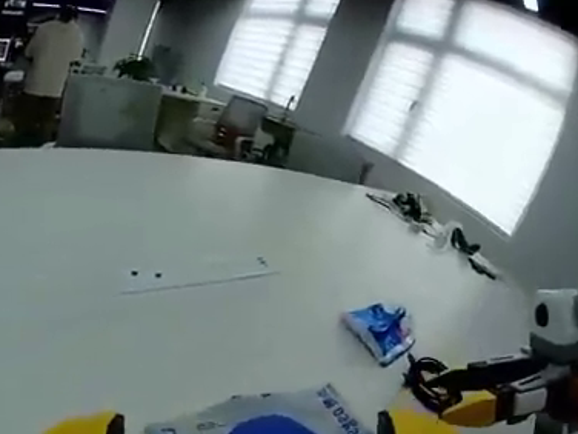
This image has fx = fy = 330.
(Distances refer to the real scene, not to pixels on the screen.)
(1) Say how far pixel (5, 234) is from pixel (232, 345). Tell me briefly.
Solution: approx 37.8 centimetres
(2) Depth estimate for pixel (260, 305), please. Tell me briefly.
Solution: I'd estimate 45.1 centimetres.
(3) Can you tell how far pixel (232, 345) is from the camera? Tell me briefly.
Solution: It's about 35.7 centimetres away.
